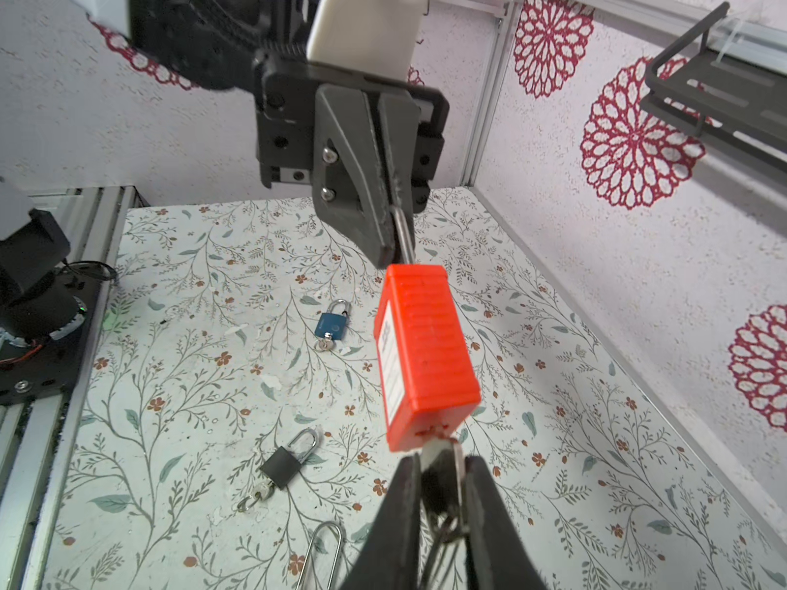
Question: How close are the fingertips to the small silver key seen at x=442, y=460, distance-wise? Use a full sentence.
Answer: The gap from the gripper tips to the small silver key seen at x=442, y=460 is around 0.8 centimetres.

